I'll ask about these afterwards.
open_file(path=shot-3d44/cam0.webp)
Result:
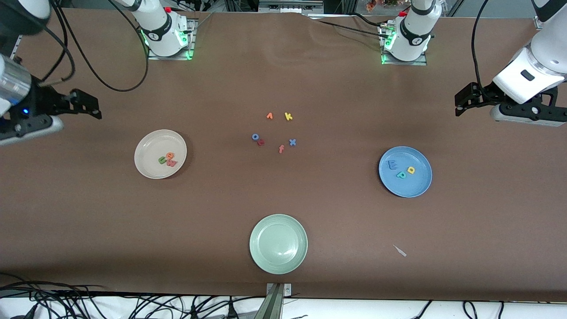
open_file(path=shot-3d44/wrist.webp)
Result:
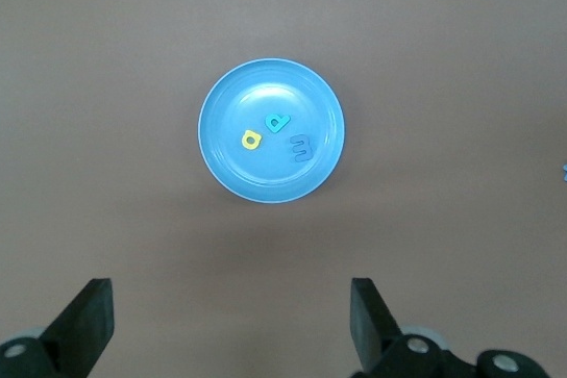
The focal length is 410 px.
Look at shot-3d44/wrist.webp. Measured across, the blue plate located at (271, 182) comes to 19.8 centimeters.
